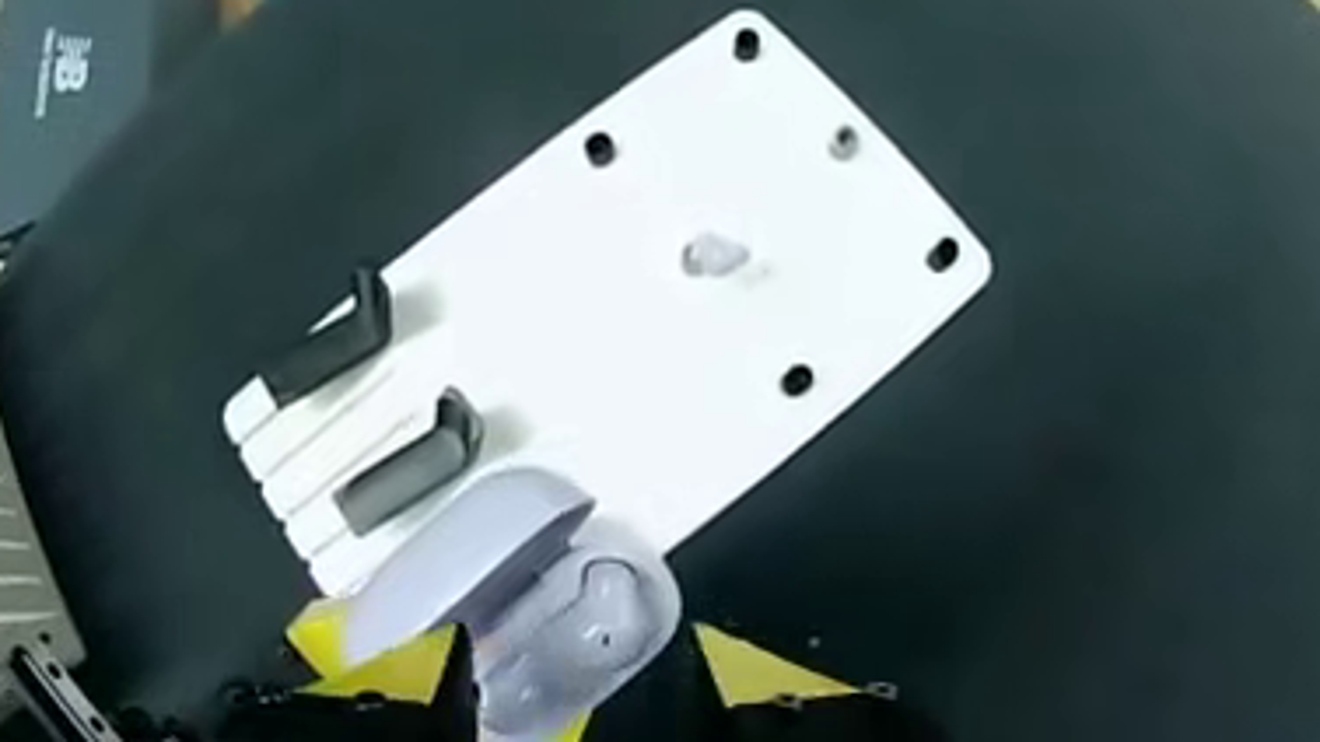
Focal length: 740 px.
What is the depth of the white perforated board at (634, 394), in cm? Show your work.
Actual size ≈ 15.8 cm
Edge pixels: (481, 197), (724, 509)
Size in the image = √((724 - 481)² + (509 - 197)²) = 395 px
Distance from the camera = focal length · actual size / size in the image = 740 · 15.8 / 395 = 29.6 cm
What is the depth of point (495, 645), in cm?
11.4
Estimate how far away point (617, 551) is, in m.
0.116
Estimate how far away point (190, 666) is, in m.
0.292
